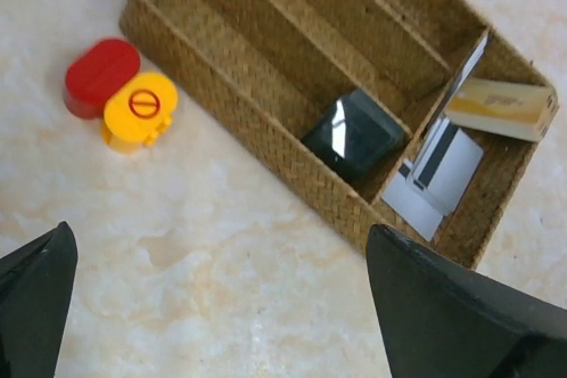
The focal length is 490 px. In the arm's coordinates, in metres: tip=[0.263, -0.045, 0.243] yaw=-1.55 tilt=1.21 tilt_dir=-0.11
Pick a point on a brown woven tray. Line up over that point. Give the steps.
Brown woven tray: pixel (268, 10)
Where the gripper would land: (119, 295)
Gap right in the image ~ 0.100 m
Gap up in the image ~ 0.227 m
Image right, in the arm's axes = (cos(yaw), sin(yaw)) = (cos(-1.55), sin(-1.55)) = (0.021, -1.000)
Image up, in the arm's axes = (-sin(yaw), cos(yaw)) = (1.000, 0.021)
Move = gap right * image right + gap up * image up = 0.100 * (0.021, -1.000) + 0.227 * (1.000, 0.021) = (0.229, -0.095) m
Goal = tip + move = (0.263, -0.045) + (0.229, -0.095) = (0.492, -0.140) m
Length of the move = sqrt(0.229**2 + (-0.095)**2) = 0.248 m
Lined up before the move (within 0.02 m)? 0.248 >= 0.02, so no
